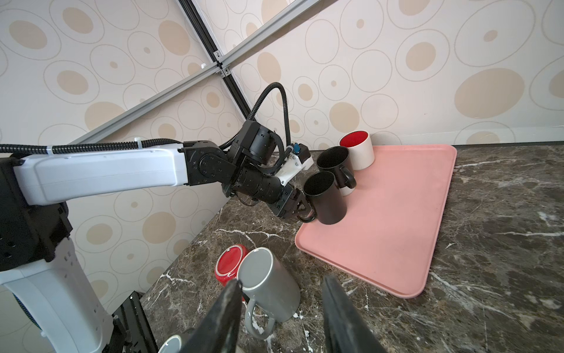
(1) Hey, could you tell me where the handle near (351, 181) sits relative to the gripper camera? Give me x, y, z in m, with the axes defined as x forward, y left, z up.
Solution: (0.456, -0.160, -0.016)
